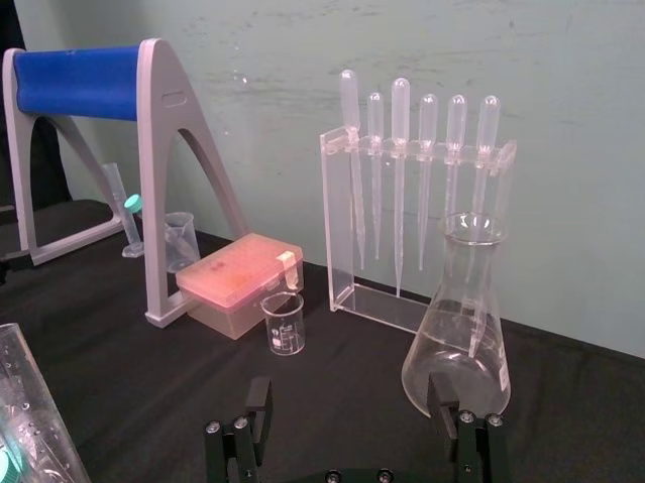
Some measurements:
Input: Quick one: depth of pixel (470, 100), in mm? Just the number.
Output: 577
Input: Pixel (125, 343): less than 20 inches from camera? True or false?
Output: True.
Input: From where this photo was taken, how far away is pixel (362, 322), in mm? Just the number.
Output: 410
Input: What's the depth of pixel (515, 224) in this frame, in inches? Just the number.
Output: 23.8
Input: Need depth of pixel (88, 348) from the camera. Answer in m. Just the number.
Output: 0.404
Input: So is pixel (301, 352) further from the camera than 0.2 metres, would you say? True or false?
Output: True.
